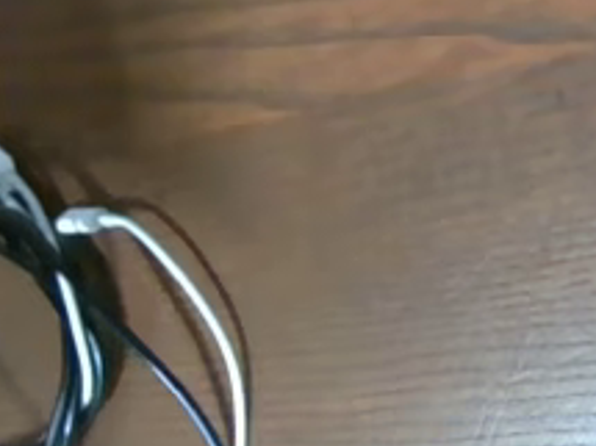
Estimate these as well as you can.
Tell me the distance between pixel 583,98 and pixel 375,211. Answer in millimeters.
Answer: 76 mm.
camera distance: pixel 583,98 less than pixel 115,159? Reply YES or NO.
Answer: YES.
What's the distance from my viewpoint to pixel 250,31? Answer in millimeters.
Answer: 309 mm.
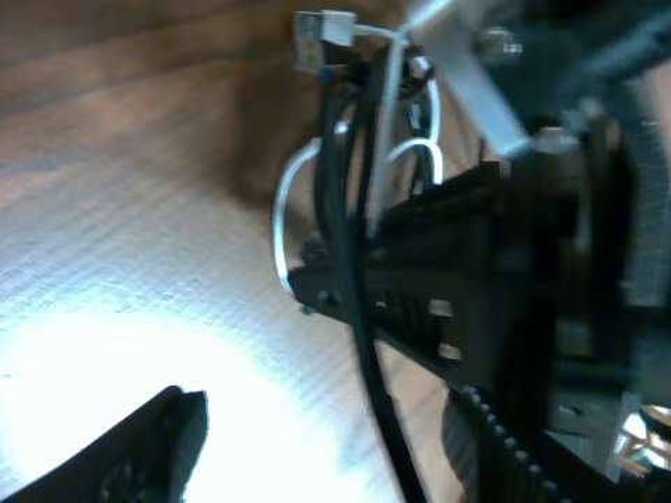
Tell me the distance between pixel 473,252 and pixel 264,192. Answer in millimeters.
Answer: 117 mm.
camera distance: pixel 473,252 less than pixel 105,478? Reply YES or NO.
Answer: NO.
What's the distance from my viewpoint to pixel 480,358? Answer in millimeters.
Answer: 125 mm.
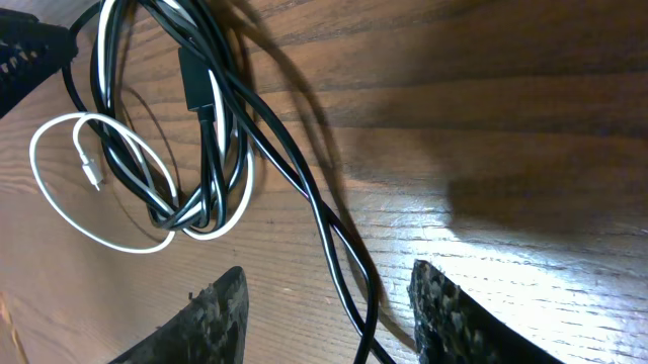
Tell me the distance between pixel 630,74 and pixel 562,112. Answer in millimeters.
Answer: 15 mm.
camera distance: pixel 336,202 less than pixel 630,74? Reply YES or NO.
Answer: NO.
What's the distance from my viewpoint to pixel 28,322? Answer in millimeters.
Answer: 570 mm.
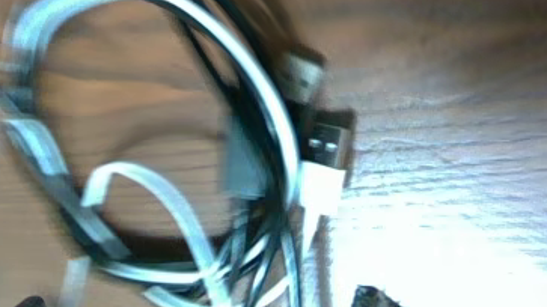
Tell me the distance between pixel 229,291 and pixel 112,265. Answer in millimeters.
Answer: 57 mm.
camera distance: pixel 130,77 less than pixel 297,130? Reply YES or NO.
Answer: NO.
What's the distance from my viewpoint to pixel 366,172? Answer in millimeters.
Answer: 158 mm.
